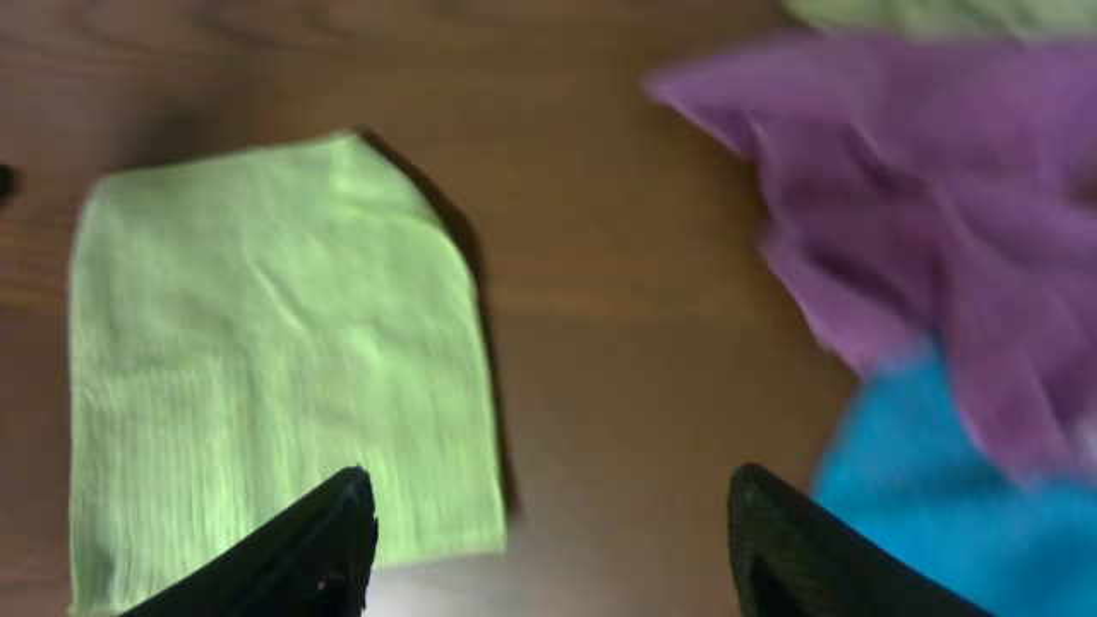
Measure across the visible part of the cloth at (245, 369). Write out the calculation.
Actual size ~ 29.4 cm
Edge pixels: (73, 397), (479, 332)
Apparent size = sqrt((479 - 73)**2 + (397 - 332)**2) = 411 px
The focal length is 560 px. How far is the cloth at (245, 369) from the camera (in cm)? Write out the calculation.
Depth = focal length * actual size / apparent size = 560 * 29.4 / 411 = 40.1 cm
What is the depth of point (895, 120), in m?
0.353
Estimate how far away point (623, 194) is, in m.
0.394
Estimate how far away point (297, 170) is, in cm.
41.2
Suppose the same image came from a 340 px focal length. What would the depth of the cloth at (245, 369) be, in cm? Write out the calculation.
Depth = focal length * actual size / apparent size = 340 * 29.4 / 411 = 24.3 cm
